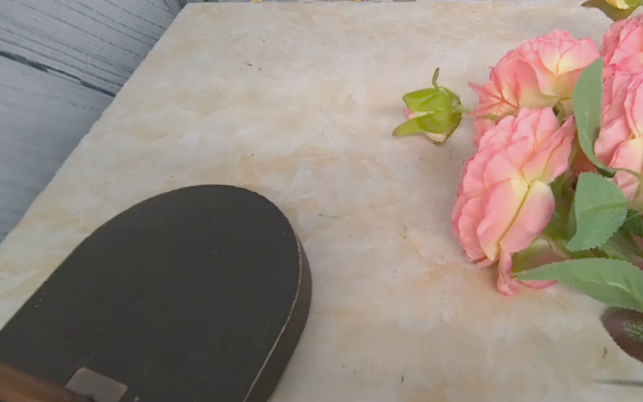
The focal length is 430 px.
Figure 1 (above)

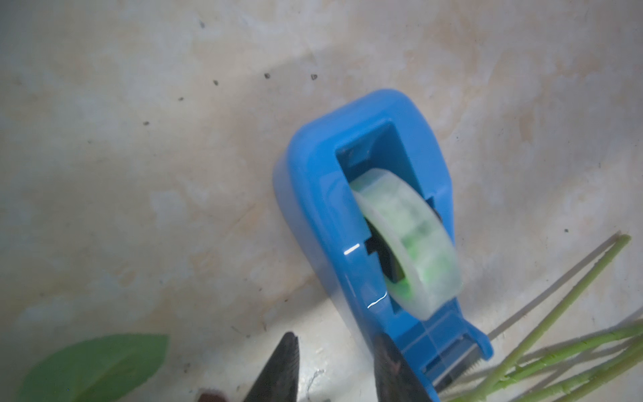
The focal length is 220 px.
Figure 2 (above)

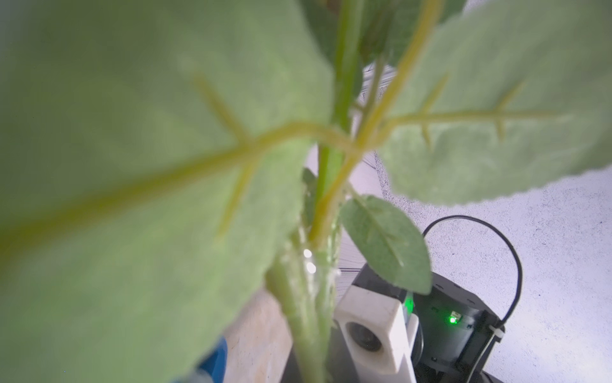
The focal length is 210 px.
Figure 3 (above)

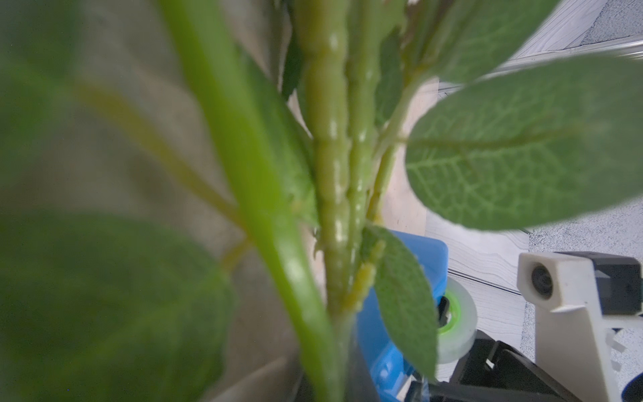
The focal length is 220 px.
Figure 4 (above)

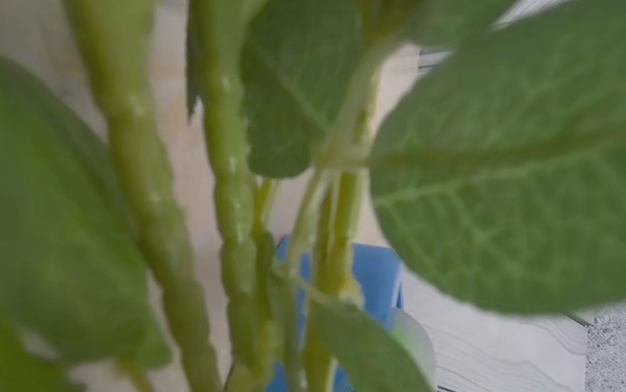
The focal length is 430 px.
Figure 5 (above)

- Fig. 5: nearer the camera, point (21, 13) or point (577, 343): point (21, 13)
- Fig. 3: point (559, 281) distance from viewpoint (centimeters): 49.1
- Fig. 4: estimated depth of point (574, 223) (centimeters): 44.6
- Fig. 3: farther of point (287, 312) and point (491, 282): point (491, 282)
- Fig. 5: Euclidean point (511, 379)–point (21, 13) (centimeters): 63.2
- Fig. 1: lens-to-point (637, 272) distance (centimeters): 12.9
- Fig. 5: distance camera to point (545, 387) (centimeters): 57.6
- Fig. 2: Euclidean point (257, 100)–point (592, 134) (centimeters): 23.9
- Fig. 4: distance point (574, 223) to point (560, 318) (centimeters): 48.1
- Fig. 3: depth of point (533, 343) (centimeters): 50.3
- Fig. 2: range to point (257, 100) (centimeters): 10.1
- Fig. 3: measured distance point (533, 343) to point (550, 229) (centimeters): 25.6
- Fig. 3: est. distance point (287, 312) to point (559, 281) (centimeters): 73.1
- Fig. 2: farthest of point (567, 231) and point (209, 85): point (567, 231)
